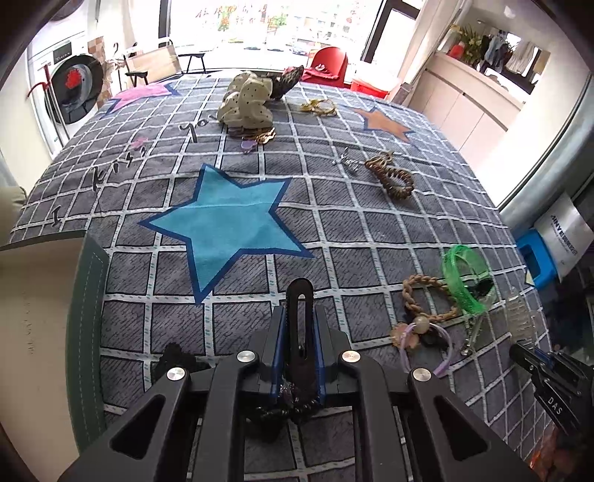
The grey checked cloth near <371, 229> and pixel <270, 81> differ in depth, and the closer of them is the grey checked cloth near <371, 229>.
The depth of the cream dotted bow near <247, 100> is 22.0 cm.
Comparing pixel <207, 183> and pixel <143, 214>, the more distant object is pixel <207, 183>.
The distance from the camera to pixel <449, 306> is 17.0 cm.
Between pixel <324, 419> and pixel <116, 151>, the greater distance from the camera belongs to pixel <116, 151>.
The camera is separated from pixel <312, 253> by 17.1 cm.
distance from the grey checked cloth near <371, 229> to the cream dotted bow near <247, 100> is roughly 20.4 cm
